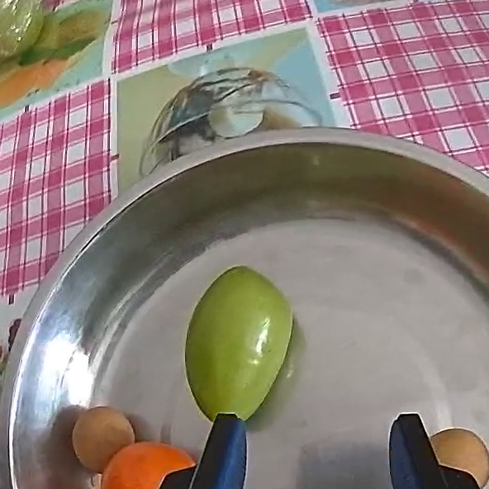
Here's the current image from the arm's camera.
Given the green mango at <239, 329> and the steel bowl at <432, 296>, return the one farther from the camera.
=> steel bowl
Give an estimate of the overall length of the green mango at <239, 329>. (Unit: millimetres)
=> 54
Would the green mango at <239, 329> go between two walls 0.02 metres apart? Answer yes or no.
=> no
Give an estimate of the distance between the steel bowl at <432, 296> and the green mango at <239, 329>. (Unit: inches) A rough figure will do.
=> 3
